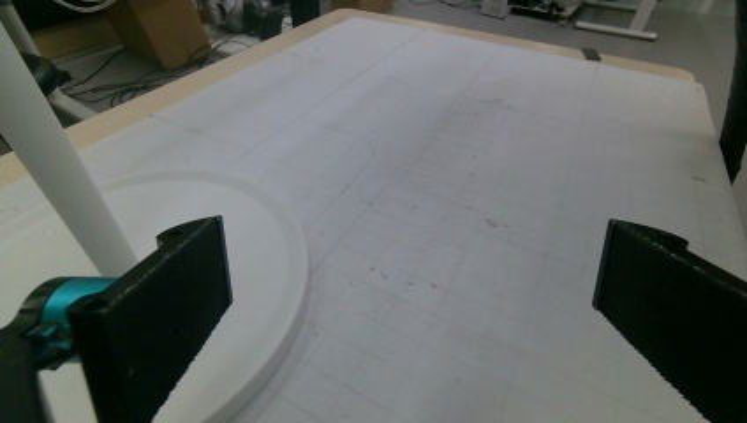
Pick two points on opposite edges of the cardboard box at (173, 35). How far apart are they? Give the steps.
True span ≈ 42.5 cm
Edges: (118, 35), (205, 35)
Span in the image = 205 - 118 = 87 px
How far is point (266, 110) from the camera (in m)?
0.394
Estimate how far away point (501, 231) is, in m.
0.272
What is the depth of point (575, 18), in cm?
286.5
